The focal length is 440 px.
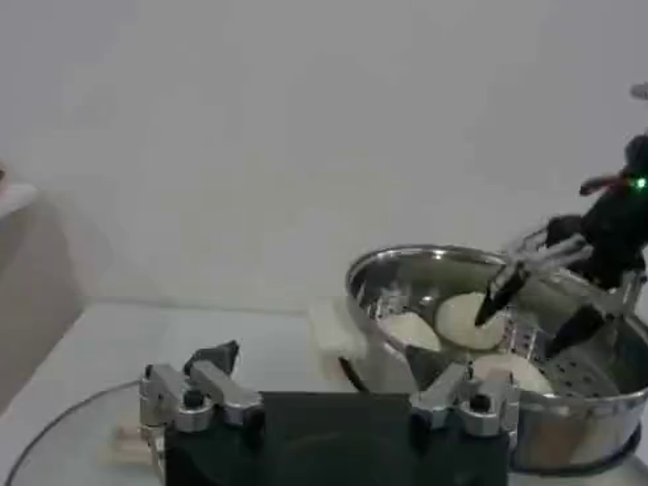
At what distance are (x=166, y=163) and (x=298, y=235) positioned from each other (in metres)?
0.243

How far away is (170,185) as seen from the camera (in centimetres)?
69.0

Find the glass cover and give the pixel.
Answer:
(82, 443)

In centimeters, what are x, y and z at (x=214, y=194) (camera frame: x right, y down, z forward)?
(-17.9, -7.8, 70.2)

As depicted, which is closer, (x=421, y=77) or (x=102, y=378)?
(x=102, y=378)

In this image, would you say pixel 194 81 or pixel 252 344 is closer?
pixel 194 81

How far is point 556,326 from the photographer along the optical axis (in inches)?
20.70

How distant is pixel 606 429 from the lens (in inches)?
12.79

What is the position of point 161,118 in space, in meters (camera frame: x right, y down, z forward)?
(-0.247, -0.189, 0.648)

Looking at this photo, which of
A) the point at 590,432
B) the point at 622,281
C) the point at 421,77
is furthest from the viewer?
the point at 421,77

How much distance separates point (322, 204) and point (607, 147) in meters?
0.466

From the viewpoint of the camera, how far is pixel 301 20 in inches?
24.02

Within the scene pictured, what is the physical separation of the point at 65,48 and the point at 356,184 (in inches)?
18.62

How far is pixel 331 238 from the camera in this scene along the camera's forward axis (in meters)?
0.744

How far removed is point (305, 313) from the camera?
796 millimetres

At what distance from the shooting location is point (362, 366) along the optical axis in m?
0.396

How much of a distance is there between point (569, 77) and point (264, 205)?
0.504 m

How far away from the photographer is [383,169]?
70.3cm
